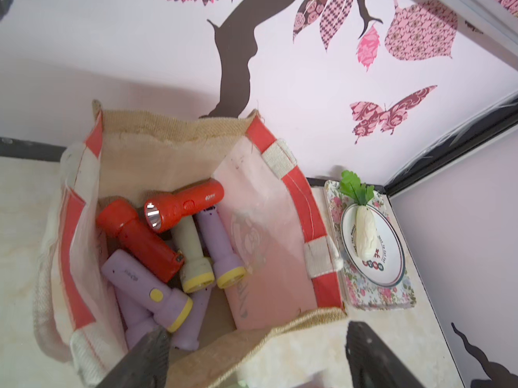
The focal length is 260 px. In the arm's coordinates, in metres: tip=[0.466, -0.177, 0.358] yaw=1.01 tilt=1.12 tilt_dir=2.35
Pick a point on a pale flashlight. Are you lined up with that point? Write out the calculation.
Pale flashlight: pixel (190, 253)
Where the gripper would land, going straight down: (144, 371)
Offset right in the image: about 0.024 m
Offset up in the image: about 0.131 m
Image right, in the arm's axes = (cos(yaw), sin(yaw)) = (cos(1.01), sin(1.01)) = (0.532, 0.847)
Image up, in the arm's axes = (-sin(yaw), cos(yaw)) = (-0.847, 0.532)
Move = offset right * image right + offset up * image up = 0.024 * (0.532, 0.847) + 0.131 * (-0.847, 0.532) = (-0.098, 0.090) m
Target = tip + move = (0.466, -0.177) + (-0.098, 0.090) = (0.368, -0.087) m
Distance to move = sqrt((-0.098)^2 + 0.090^2) = 0.133 m
Lined up (within 0.02 m)? 0.133 >= 0.02, so no
